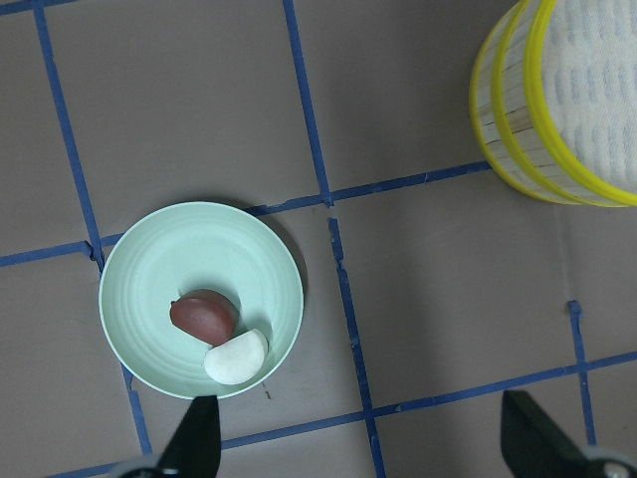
Find the depth of the spot at 530,303. (Unit: m)
Answer:
about 0.501 meters
What's the length of the vector from the spot at 92,26 to the spot at 364,438? (Unit: m)
Answer:
about 0.511 meters
How far is the spot at 92,26 beyond the spot at 522,99 as seen from the camera? (Unit: m)
Answer:
about 0.077 meters
Give me the depth of the spot at 307,207. (Unit: m)
Answer:
about 0.480 meters
the depth at the spot at 364,438? (Unit: m)
Answer:
about 0.507 meters
